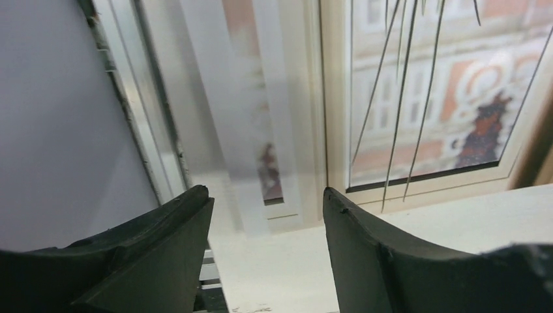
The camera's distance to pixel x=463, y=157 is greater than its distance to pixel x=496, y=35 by forty millimetres.
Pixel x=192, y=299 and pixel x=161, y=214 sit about forty-three millimetres from each other.
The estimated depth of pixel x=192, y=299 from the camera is one hundred seventeen millimetres.
